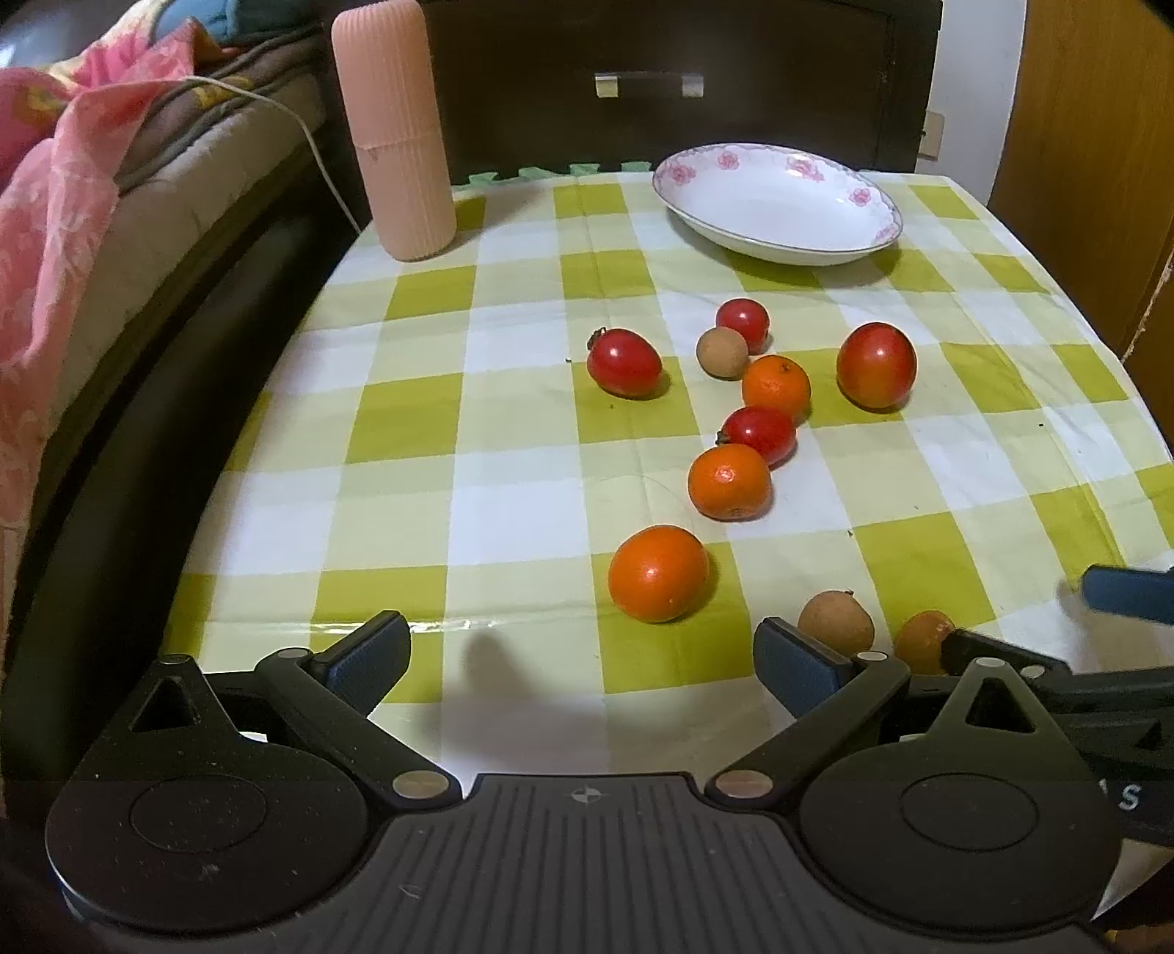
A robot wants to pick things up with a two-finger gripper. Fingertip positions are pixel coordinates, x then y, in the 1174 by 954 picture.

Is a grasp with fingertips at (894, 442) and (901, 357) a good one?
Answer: Yes

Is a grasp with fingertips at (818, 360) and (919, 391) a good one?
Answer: Yes

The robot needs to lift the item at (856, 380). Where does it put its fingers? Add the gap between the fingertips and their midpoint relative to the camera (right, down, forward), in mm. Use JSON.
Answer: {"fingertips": [[841, 336], [889, 437]], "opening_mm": 75, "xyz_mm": [141, -58, 250]}

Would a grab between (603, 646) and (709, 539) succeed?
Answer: Yes

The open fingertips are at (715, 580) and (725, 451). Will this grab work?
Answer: No

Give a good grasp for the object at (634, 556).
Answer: [[580, 574], [729, 599]]

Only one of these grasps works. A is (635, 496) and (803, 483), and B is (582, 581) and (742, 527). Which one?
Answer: A

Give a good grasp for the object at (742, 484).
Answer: [[672, 443], [781, 558]]

